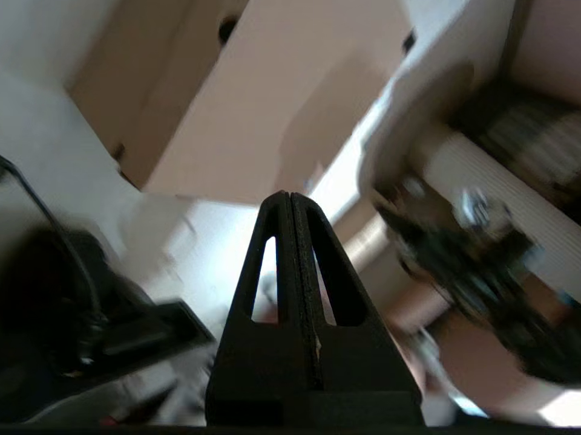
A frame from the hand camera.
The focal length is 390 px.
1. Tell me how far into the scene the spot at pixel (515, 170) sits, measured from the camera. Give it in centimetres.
About 135.1 centimetres
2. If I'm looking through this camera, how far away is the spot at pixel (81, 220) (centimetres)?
About 59.0 centimetres
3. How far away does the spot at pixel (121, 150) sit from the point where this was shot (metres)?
About 0.355 metres
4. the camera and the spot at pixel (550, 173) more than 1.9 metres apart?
No
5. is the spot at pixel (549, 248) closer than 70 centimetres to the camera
No
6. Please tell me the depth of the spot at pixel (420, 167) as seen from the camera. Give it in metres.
About 1.407 metres
